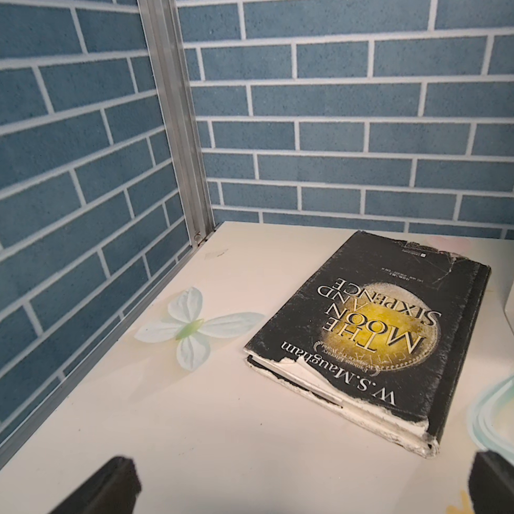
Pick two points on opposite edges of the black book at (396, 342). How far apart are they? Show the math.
Actual size ≈ 15.3 cm
Endpoints: (280, 308), (463, 362)
Size in pixels = √((463 − 280)² + (362 − 308)²) = 191 px
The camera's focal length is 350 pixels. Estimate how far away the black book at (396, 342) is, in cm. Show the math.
Depth = focal length × actual size ÷ size in pixels = 350 × 15.3 ÷ 191 = 28.0 cm
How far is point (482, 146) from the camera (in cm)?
42.2
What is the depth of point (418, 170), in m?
0.456
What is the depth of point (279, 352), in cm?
27.7
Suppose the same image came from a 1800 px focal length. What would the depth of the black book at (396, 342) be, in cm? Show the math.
Depth = focal length × actual size ÷ size in pixels = 1800 × 15.3 ÷ 191 = 144.2 cm
